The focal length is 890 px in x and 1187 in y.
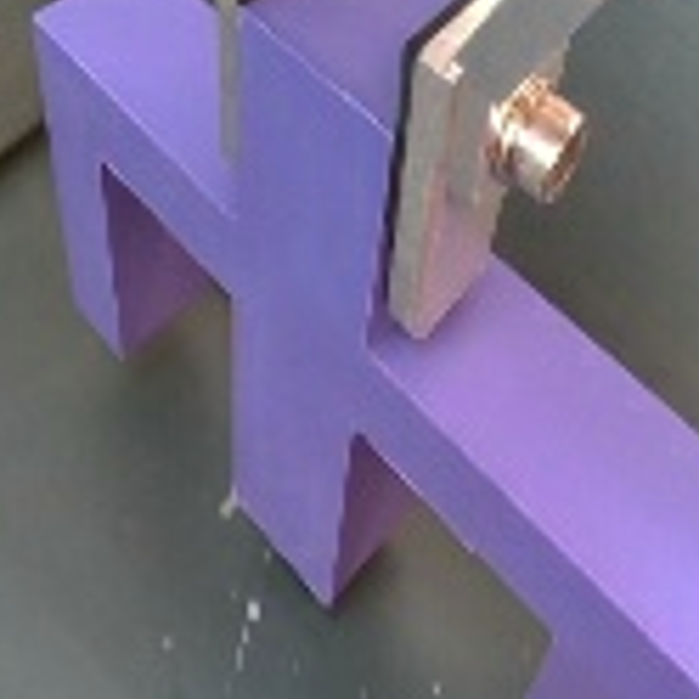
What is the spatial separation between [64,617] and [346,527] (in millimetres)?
69

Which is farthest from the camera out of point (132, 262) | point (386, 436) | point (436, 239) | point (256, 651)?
point (132, 262)

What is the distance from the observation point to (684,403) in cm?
20.1

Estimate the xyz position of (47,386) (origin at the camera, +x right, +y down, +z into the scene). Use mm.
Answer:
(-83, 8, 237)

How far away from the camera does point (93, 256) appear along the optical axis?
222 millimetres

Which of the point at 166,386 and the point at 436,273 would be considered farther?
the point at 166,386

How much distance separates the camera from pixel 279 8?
0.463 ft

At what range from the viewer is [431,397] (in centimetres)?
15.1

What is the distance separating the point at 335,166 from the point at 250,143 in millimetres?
21

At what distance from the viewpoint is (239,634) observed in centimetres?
20.3

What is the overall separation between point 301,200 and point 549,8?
54 mm

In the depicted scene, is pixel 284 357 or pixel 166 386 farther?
pixel 166 386

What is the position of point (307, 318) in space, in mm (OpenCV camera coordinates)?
(-8, -4, 163)

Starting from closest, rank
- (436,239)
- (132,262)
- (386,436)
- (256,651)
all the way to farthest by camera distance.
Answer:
(436,239), (386,436), (256,651), (132,262)

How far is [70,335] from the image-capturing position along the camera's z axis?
0.247 m

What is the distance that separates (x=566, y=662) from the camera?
15.1 cm

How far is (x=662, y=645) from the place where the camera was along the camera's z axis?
5.21 inches

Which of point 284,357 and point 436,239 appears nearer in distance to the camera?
point 436,239

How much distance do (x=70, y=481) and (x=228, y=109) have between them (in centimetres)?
10.0

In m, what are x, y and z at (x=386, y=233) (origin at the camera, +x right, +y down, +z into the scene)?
(0.006, -0.014, 0.139)

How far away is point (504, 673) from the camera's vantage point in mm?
203

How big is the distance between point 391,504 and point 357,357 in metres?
0.059

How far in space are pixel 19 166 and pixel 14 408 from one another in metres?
0.078
